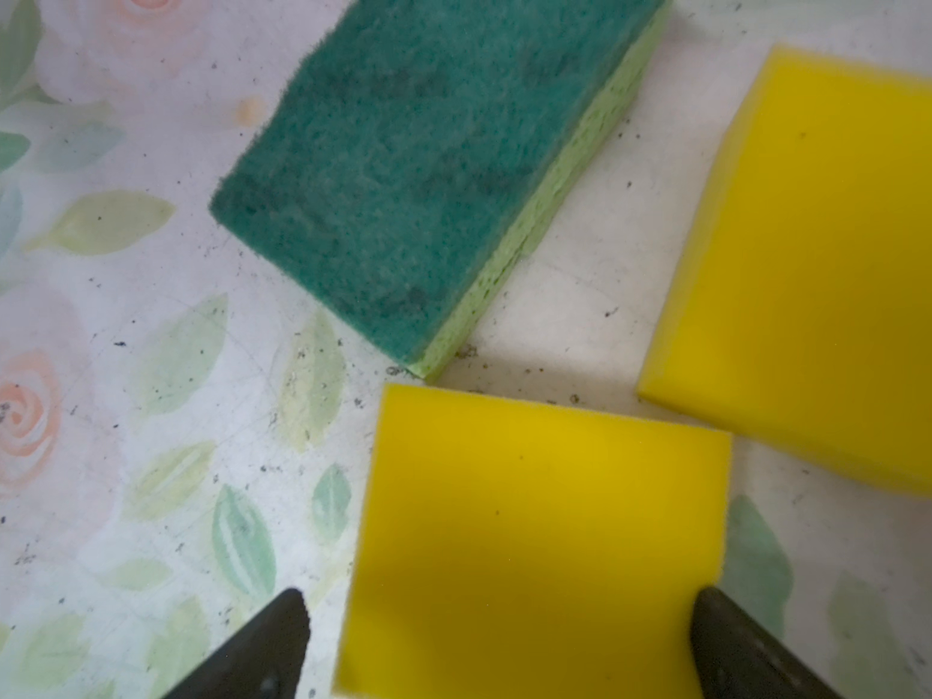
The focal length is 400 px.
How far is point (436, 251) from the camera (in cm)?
9.2
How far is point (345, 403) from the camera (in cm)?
13.4
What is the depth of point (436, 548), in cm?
10.1
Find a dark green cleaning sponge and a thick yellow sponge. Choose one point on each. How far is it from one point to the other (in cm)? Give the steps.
Dark green cleaning sponge: at (451, 108), depth ≈ 9.7 cm
Thick yellow sponge: at (543, 541), depth ≈ 9.7 cm
Gap in the image plane ≈ 10.0 cm
Depth gap = 9.7 − 9.7 = 0.0 cm
Total distance = √(gap in the image plane² + depth gap²) = √(10.0² + 0.0²) = 10.0 cm
